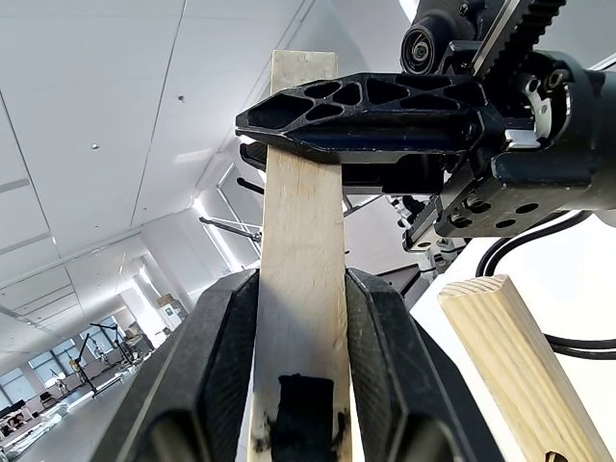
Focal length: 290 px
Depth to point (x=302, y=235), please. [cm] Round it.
10 centimetres

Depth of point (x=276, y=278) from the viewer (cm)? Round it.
9 centimetres

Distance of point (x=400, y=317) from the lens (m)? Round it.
0.06 metres

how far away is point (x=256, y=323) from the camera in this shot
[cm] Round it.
8 centimetres

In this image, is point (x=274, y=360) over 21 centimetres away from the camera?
nope

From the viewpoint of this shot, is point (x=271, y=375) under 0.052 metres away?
nope

